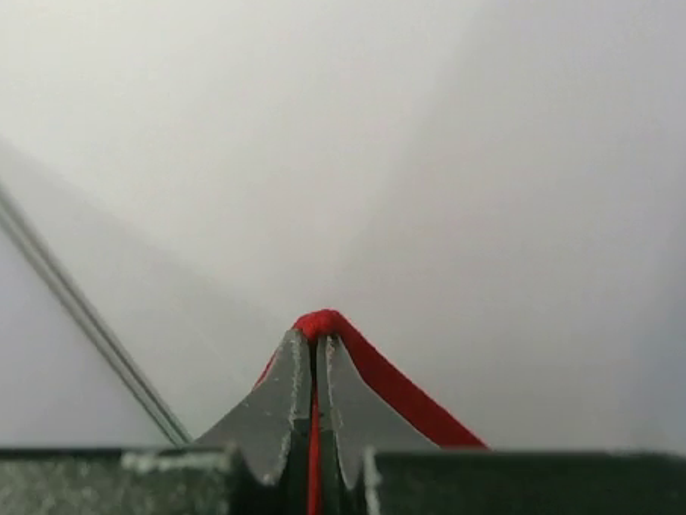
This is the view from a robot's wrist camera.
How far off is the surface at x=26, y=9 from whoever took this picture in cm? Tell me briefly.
Somewhere near 73.8 cm.

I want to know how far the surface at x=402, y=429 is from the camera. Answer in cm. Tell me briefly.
Roughly 8.7 cm from the viewpoint.

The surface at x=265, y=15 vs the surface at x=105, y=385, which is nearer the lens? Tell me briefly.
The surface at x=265, y=15, by the look of it.

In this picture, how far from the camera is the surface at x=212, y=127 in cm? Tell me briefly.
74.4 cm.

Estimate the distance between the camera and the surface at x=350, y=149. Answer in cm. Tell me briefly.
69.8 cm or so.

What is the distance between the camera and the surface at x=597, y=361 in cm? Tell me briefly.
Approximately 75.0 cm.

